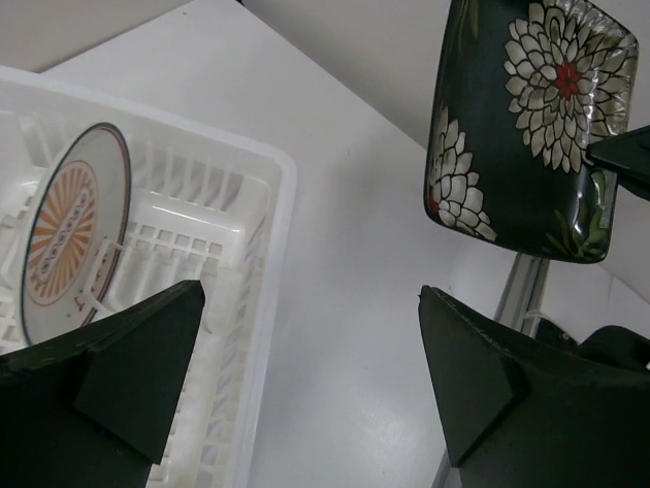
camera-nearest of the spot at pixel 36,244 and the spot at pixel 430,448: the spot at pixel 36,244
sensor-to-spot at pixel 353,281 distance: 55.3 centimetres
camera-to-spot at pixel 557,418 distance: 6.0 centimetres
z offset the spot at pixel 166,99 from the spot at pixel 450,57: 31.7 centimetres
